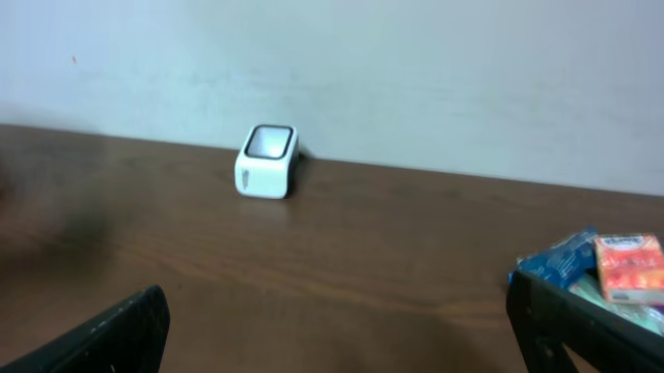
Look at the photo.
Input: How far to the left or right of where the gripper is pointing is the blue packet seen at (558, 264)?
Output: 253 millimeters to the right
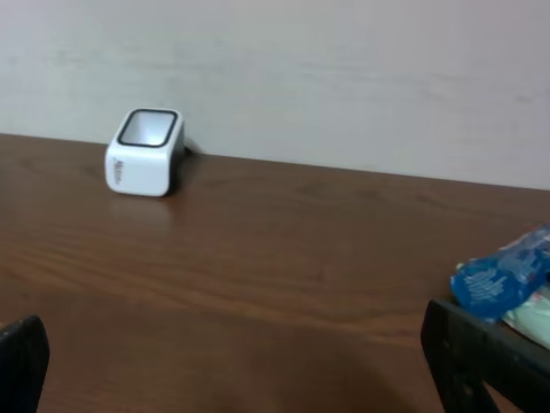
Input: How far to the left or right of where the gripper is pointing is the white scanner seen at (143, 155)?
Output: 106 millimeters to the left
